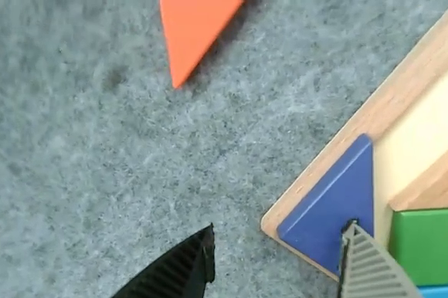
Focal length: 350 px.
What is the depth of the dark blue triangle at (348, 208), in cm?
13.2
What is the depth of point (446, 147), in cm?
12.7
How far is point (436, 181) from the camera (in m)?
0.126
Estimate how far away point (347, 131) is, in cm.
12.2
